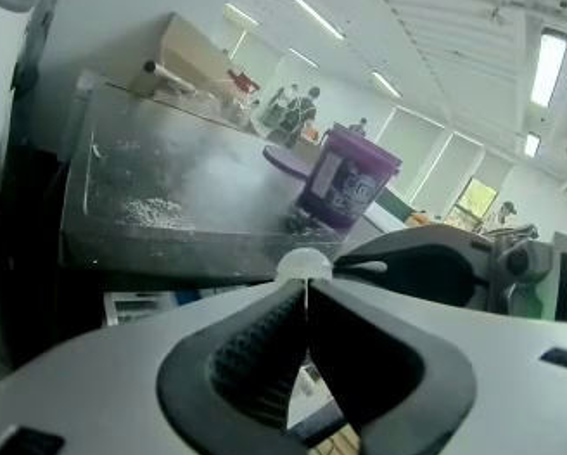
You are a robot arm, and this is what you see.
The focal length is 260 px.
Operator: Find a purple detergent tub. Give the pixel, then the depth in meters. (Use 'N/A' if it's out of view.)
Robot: (350, 173), 0.45 m
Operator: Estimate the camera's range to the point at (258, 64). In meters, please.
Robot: 4.83 m.
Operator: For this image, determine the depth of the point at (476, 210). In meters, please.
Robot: 3.83 m.
